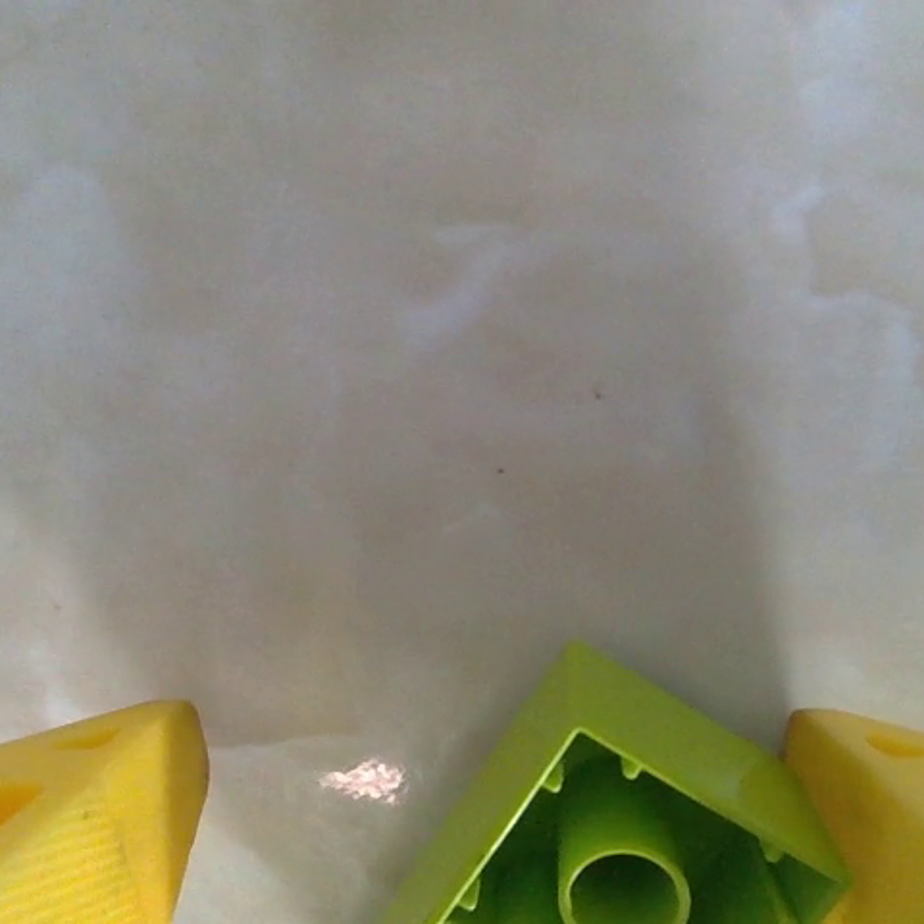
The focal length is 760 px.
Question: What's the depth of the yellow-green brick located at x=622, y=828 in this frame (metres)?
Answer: Approx. 0.079 meters

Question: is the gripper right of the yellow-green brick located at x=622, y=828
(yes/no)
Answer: No

